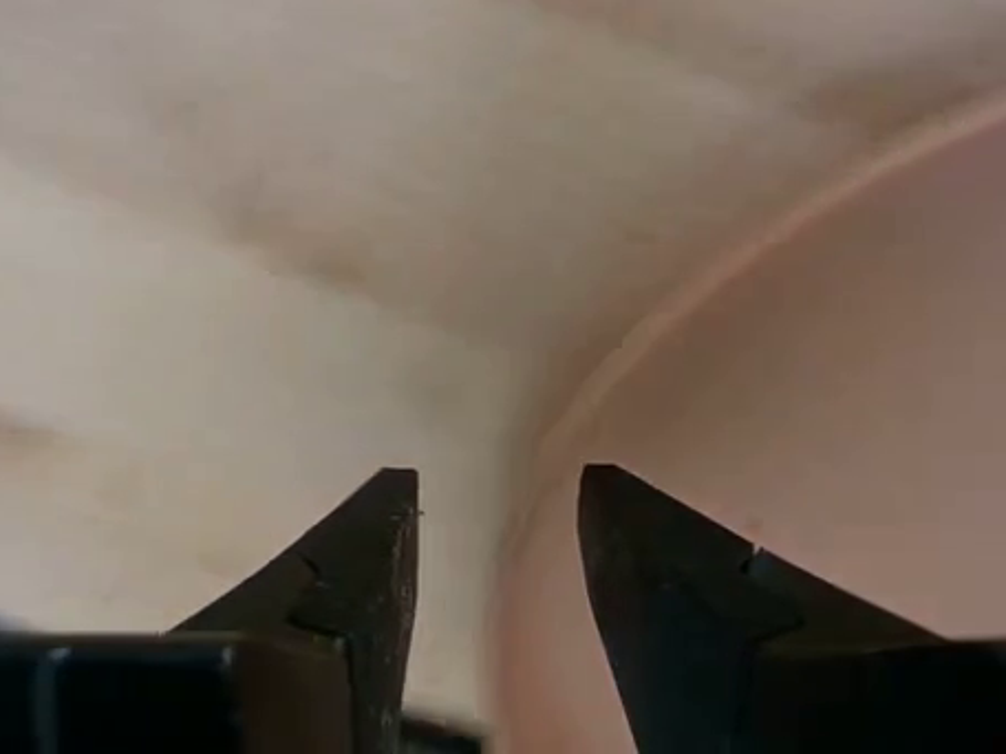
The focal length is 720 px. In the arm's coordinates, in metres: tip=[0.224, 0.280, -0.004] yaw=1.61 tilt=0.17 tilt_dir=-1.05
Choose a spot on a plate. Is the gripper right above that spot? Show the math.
Plate: pixel (887, 402)
Going straight down, the gripper lands at: (514, 458)
Gap right in the image: about 0.054 m
Gap up in the image: about 0.014 m
Image right, in the arm's axes = (cos(yaw), sin(yaw)) = (cos(1.61), sin(1.61)) = (-0.039, 0.999)
Image up, in the arm's axes = (-sin(yaw), cos(yaw)) = (-0.999, -0.039)
Move = gap right * image right + gap up * image up = 0.054 * (-0.039, 0.999) + 0.014 * (-0.999, -0.039) = (-0.016, 0.053) m
Target = tip + move = (0.224, 0.280) + (-0.016, 0.053) = (0.208, 0.333) m
Length of the move = sqrt((-0.016)^2 + 0.053^2) = 0.055 m
Lined up (within 0.02 m)? 0.055 >= 0.02, so no
